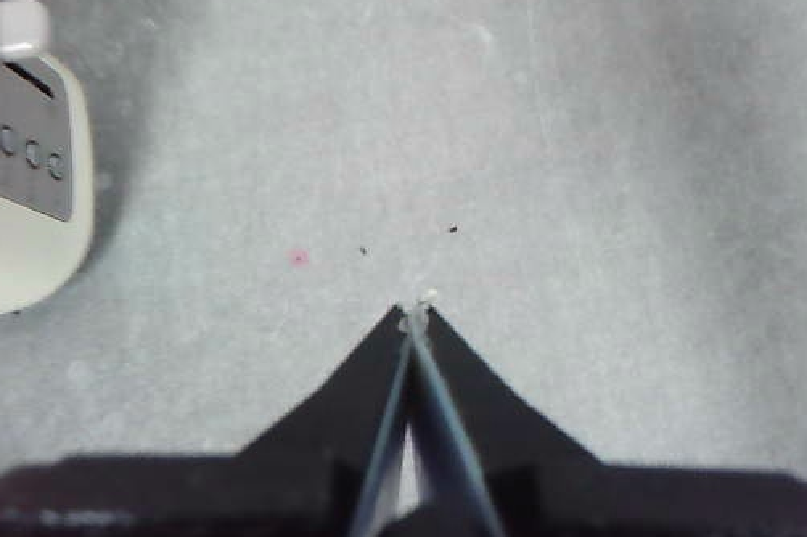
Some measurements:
To line the gripper up with the lever knob at column 10, row 28, it should move 17.1 cm left and 2.2 cm up.
Along the gripper's pointing direction, the lever knob at column 10, row 28 lies ahead of the fingertips by 19.0 cm.
